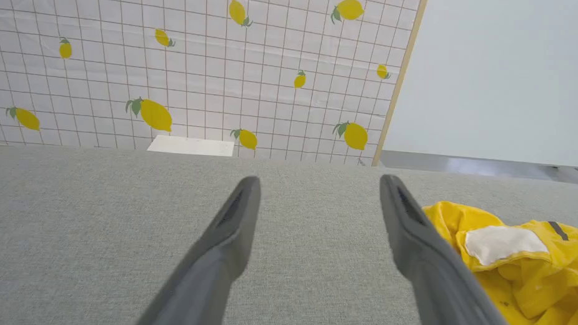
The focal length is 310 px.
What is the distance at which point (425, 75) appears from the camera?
1.051 metres

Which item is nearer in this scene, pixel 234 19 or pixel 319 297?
pixel 319 297

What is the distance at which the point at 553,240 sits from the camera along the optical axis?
238 millimetres

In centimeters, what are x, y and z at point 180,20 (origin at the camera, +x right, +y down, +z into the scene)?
(-26.2, -34.7, 76.3)

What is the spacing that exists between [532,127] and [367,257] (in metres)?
1.333

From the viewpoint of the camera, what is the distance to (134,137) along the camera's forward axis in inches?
35.69

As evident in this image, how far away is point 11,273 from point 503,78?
53.83 inches

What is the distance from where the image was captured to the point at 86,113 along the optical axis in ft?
2.823

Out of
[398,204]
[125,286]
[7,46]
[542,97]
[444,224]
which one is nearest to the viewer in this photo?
[398,204]

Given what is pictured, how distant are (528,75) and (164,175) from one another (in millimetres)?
1310

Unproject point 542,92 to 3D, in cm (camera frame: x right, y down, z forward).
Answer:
(98.6, -27.3, 112.1)

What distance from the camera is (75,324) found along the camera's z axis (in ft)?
0.657

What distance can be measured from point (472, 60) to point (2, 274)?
4.109 feet

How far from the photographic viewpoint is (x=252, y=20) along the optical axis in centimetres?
77.4

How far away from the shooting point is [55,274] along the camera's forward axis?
0.759 feet

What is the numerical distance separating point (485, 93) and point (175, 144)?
1.096 m

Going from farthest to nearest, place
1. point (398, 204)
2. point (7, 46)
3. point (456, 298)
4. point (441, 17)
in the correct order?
point (441, 17)
point (7, 46)
point (398, 204)
point (456, 298)

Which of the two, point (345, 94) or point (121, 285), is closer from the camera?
point (121, 285)

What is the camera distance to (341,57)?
0.835 metres

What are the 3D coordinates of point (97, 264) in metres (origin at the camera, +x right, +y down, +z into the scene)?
(-0.148, 0.079, 0.243)

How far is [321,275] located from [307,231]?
0.054 meters

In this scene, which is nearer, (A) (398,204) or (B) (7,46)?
(A) (398,204)

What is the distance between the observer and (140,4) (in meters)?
0.738
